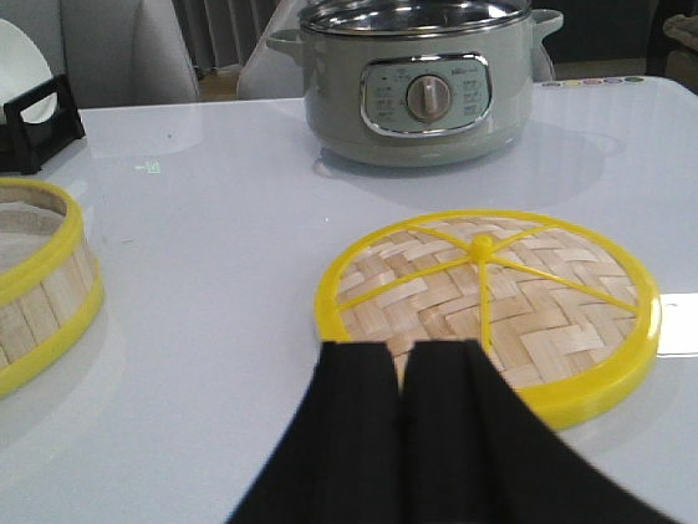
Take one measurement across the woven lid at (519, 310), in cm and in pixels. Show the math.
Physical size ≈ 21.6 cm
Edges: (348, 250), (653, 357)
Apparent size = √((653 − 348)² + (357 − 250)²) = 323 px
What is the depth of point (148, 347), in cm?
40.1
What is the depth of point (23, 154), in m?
0.665
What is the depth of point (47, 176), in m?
0.671
